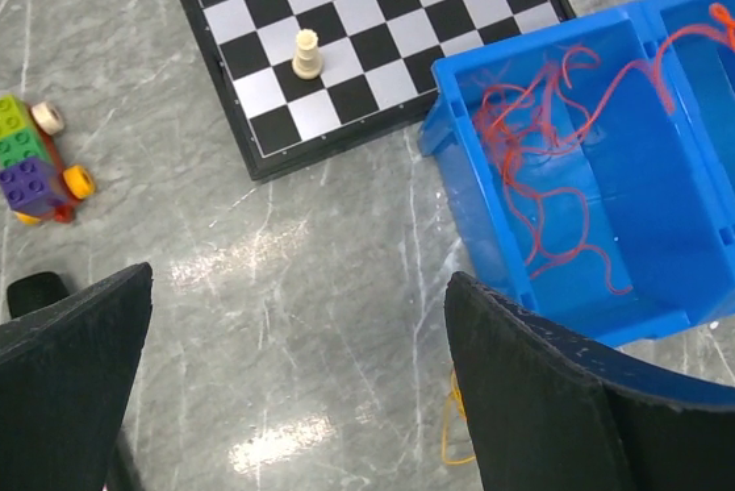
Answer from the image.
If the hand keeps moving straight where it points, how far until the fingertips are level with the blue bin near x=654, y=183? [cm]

around 18.5 centimeters

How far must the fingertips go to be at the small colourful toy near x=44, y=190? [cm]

around 31.0 centimeters

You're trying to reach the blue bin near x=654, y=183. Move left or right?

right

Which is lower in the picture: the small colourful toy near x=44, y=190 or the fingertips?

the fingertips

